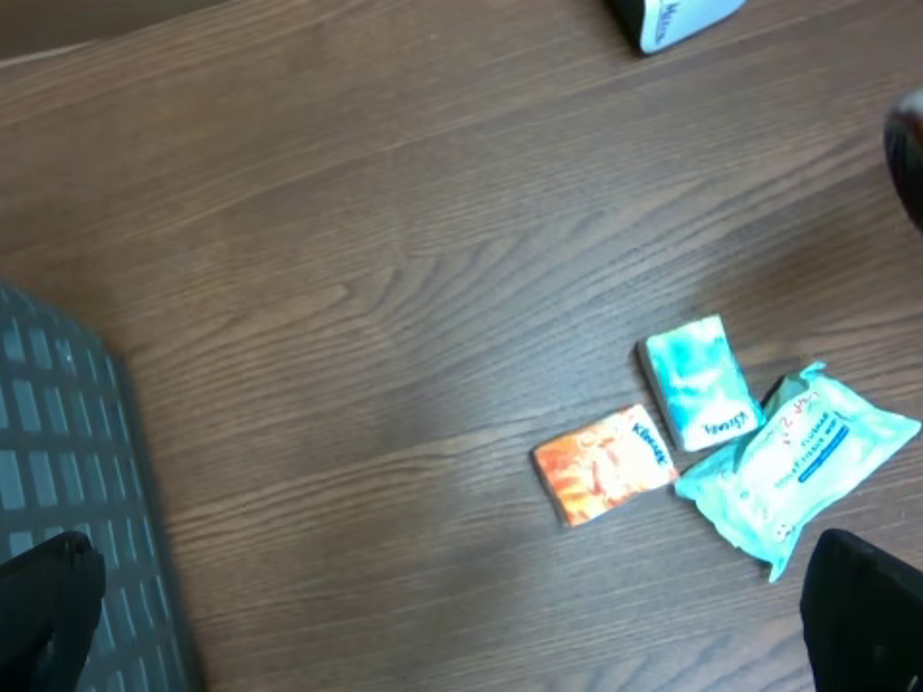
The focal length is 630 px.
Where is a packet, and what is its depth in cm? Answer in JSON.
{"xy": [783, 471], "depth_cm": 36.7}
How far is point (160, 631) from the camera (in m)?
0.37
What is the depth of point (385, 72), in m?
0.47
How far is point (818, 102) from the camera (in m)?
0.43
